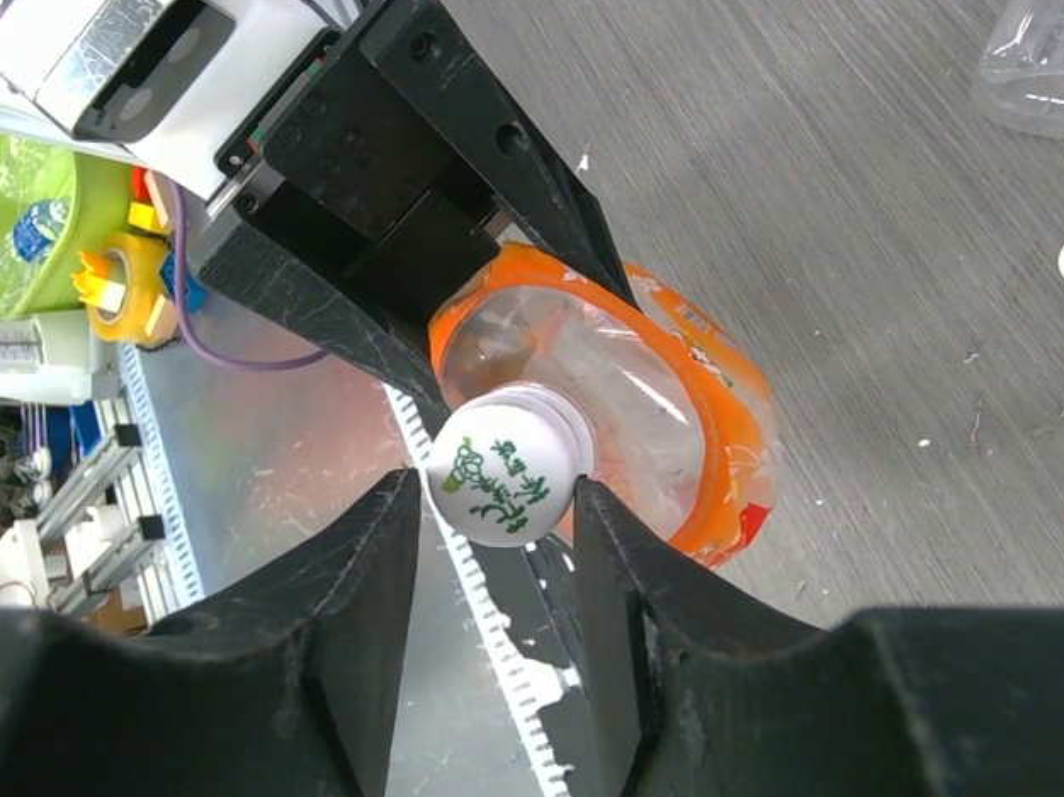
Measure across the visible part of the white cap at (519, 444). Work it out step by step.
Real size ≈ 3.7 cm
Edge pixels: (465, 536), (553, 389)
Apparent size = √((553 - 465)² + (536 - 389)²) = 171 px
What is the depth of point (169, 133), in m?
0.194
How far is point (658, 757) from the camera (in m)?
0.063
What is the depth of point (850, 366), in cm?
40.2
